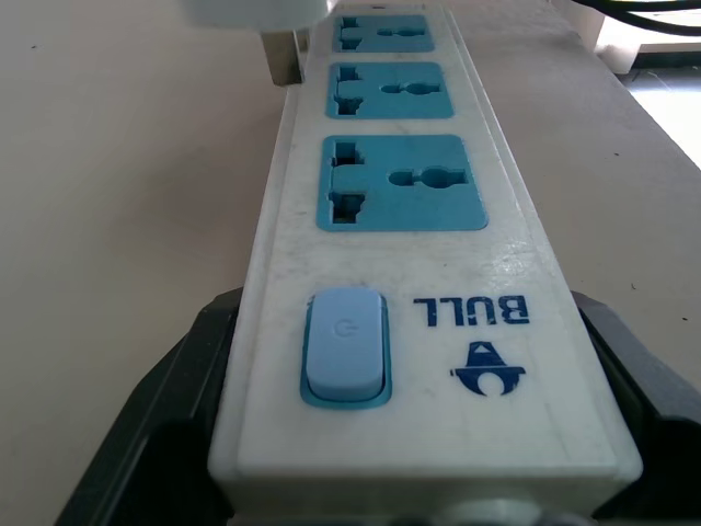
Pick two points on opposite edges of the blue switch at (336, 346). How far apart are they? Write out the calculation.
True size ≈ 1.2 cm
Endpoints: (306, 346), (387, 346)
Size in pixels = 387 - 306 = 81 px
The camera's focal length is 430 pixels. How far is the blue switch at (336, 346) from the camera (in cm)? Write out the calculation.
Depth = focal length · true size / size in pixels = 430 · 1.2 / 81 = 6.4 cm
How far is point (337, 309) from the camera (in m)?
0.067
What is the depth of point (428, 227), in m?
0.082
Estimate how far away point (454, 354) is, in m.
0.065
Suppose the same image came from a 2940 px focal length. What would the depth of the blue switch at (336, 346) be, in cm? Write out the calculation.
Depth = focal length · true size / size in pixels = 2940 · 1.2 / 81 = 43.6 cm
